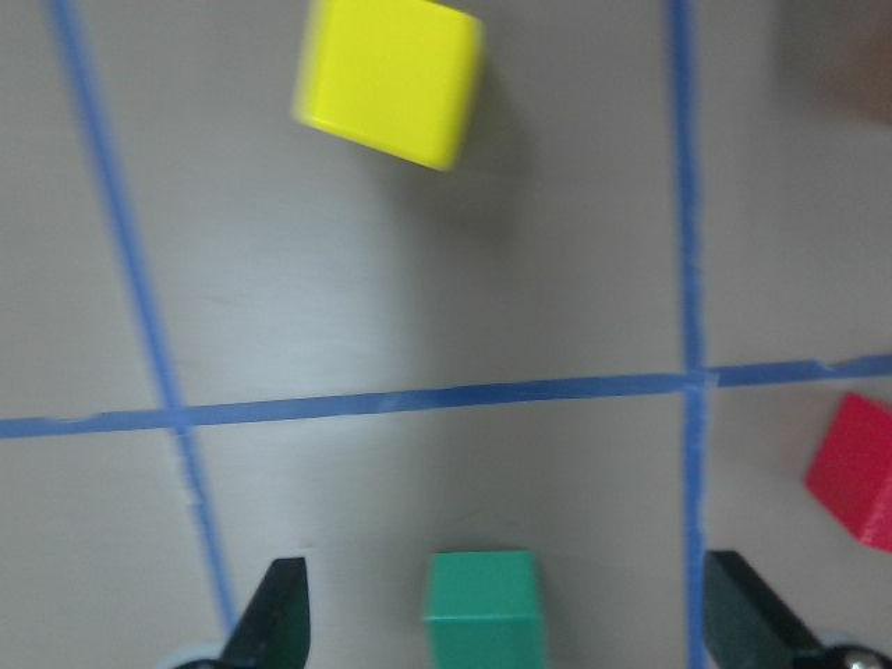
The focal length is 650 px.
How far does the red block at pixel 850,474 sit to either side of the jaws? (in mm)
Just about 157 millimetres right.
Would a 60 millimetres advance of the TCP along its approach vector fall short of the red block at pixel 850,474?
Yes
